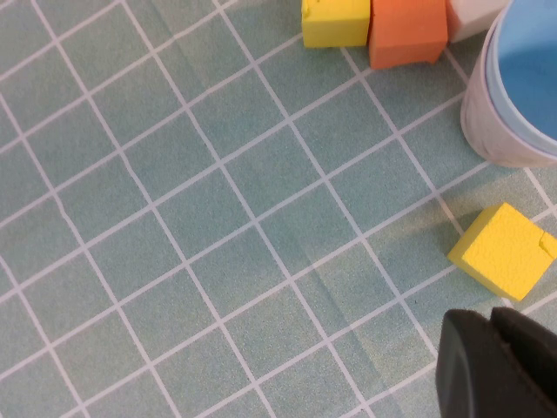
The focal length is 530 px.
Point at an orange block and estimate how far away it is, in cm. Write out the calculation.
Location: (409, 28)
Edge pixels: (371, 34), (446, 34)
Apparent size = 446 - 371 = 75 px
Actual size ≈ 3.9 cm
Depth = focal length × actual size / apparent size = 530 × 3.9 / 75 = 27.6 cm
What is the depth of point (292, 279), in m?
0.309
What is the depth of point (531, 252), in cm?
26.2
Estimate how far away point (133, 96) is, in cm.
33.3
